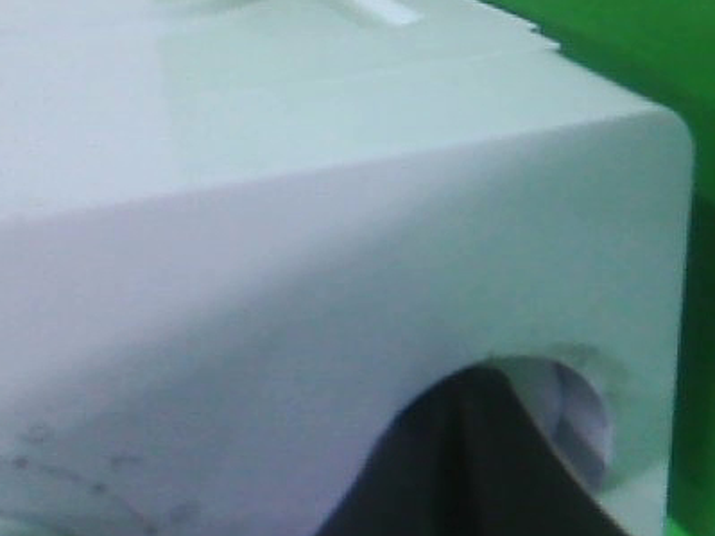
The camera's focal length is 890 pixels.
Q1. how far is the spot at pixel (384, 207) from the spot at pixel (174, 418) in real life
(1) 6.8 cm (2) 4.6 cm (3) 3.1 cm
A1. 3

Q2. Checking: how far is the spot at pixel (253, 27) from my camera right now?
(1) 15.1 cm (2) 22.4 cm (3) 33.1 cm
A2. 1

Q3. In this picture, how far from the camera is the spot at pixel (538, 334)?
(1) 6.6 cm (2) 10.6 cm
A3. 2

